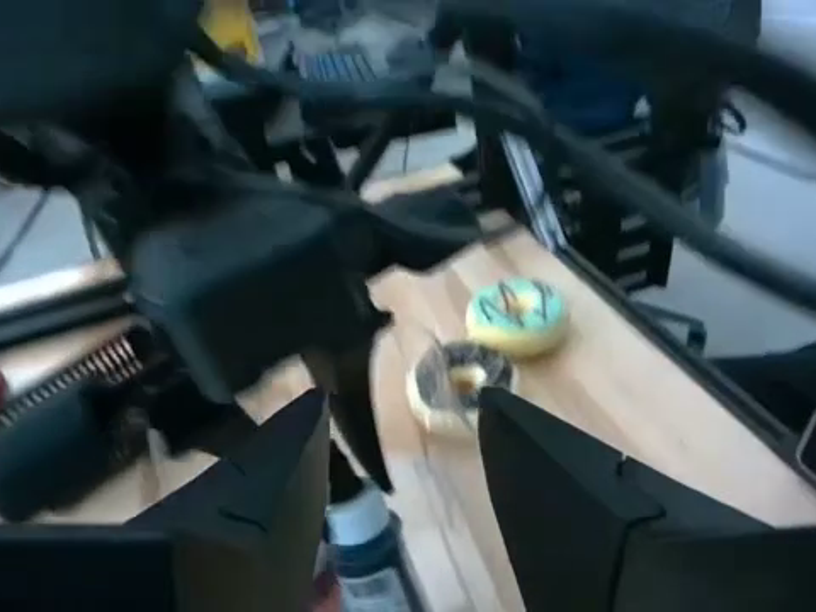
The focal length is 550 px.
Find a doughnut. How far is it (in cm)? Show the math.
Location: (517, 315)
Edge pixels: (466, 318), (566, 318)
Size in the image = 566 - 466 = 100 px
Actual size ≈ 7.8 cm
Distance = focal length · actual size / size in the image = 550 · 7.8 / 100 = 42.9 cm
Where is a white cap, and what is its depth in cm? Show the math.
Location: (359, 517)
Edge pixels: (330, 532), (385, 505)
Size in the image = √((385 - 330)² + (532 - 505)²) = 61 px
Actual size ≈ 2.4 cm
Distance = focal length · actual size / size in the image = 550 · 2.4 / 61 = 21.6 cm
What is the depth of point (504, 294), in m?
0.467
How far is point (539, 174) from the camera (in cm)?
58.0
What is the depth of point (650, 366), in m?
0.408
